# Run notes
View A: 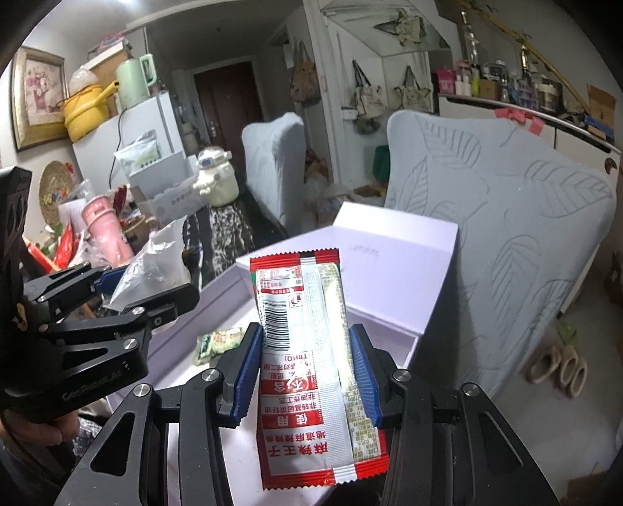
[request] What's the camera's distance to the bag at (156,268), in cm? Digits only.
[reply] 12.0
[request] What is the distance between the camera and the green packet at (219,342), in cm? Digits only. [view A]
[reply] 23.6
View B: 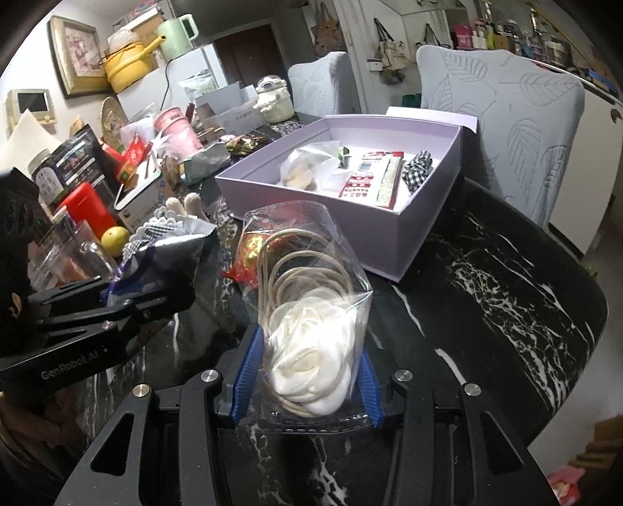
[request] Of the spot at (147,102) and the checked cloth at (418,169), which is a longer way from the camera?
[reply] spot at (147,102)
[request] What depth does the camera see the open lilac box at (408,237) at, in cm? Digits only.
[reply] 15.1
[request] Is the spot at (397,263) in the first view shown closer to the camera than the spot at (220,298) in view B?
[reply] nope
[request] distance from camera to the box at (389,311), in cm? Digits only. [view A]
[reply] 19.2
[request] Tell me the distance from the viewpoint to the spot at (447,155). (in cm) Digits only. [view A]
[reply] 33.9
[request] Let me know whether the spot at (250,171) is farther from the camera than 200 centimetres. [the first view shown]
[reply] nope
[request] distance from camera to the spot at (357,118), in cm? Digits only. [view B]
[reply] 31.0
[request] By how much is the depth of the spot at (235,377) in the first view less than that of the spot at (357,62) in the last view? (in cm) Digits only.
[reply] 132.8
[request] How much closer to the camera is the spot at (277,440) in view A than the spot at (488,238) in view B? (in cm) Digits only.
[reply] 8.4
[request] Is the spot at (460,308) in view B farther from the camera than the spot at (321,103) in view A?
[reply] nope
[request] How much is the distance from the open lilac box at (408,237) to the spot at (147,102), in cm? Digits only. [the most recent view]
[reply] 123.2
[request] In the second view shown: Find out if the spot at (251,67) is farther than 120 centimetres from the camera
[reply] yep
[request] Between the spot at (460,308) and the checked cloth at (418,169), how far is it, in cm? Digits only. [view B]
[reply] 13.9
